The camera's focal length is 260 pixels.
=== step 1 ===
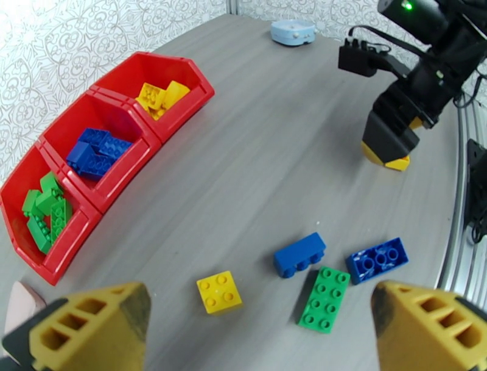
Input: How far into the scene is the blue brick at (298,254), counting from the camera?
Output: About 8.9 inches
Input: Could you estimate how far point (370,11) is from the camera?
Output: About 19.1 inches
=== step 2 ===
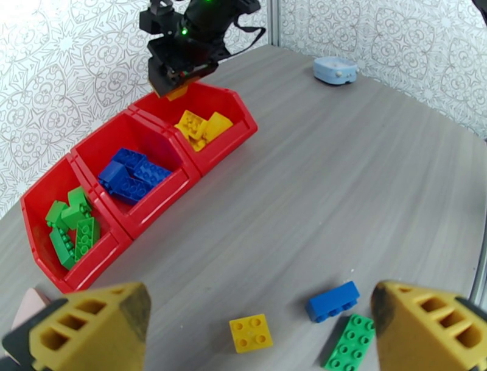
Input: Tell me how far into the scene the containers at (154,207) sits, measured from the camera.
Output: About 11.3 inches
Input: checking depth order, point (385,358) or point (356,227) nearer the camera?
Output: Point (385,358)
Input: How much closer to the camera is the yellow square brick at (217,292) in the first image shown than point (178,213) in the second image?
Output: 4.7 inches
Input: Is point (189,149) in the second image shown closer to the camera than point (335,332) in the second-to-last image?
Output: No
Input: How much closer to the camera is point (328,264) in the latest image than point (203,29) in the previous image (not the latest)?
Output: 12.9 inches
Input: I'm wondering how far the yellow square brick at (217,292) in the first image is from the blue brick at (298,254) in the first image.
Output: About 3.2 inches
